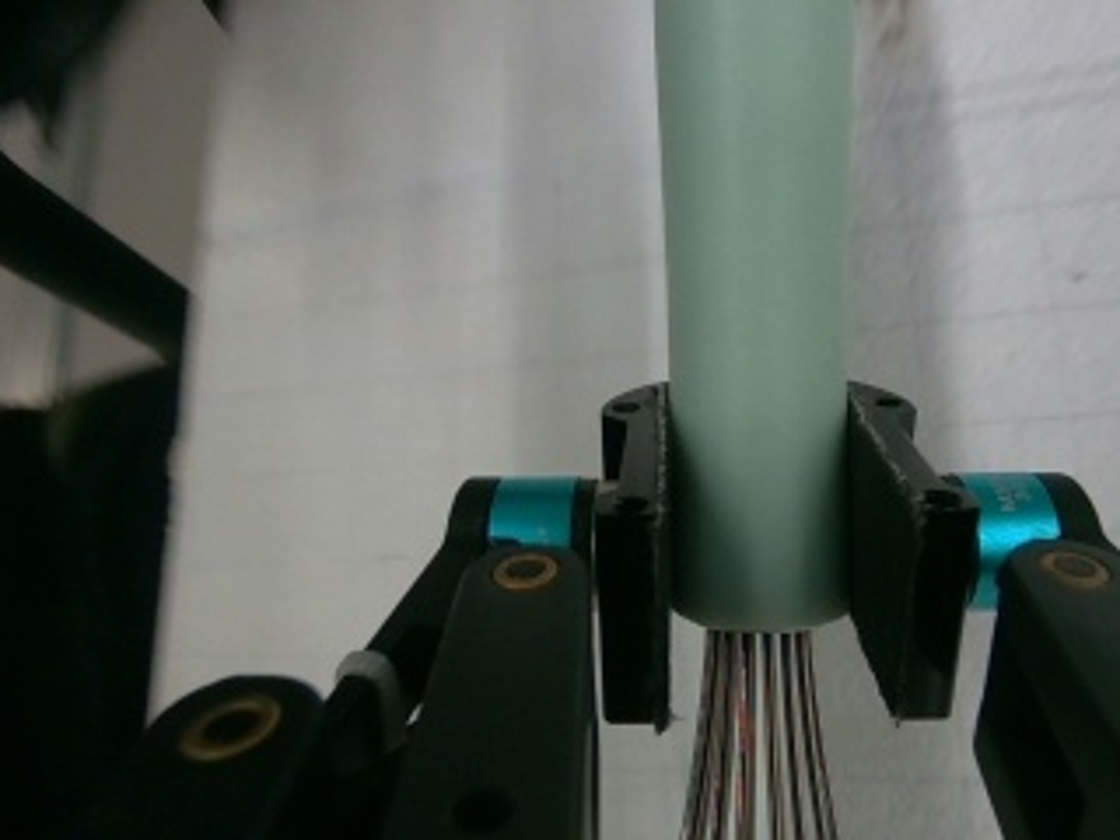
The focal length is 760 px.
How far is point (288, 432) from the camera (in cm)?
17.4
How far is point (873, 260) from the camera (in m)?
0.145
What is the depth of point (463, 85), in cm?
17.9
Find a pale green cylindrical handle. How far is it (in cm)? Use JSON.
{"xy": [750, 54], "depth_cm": 8.1}
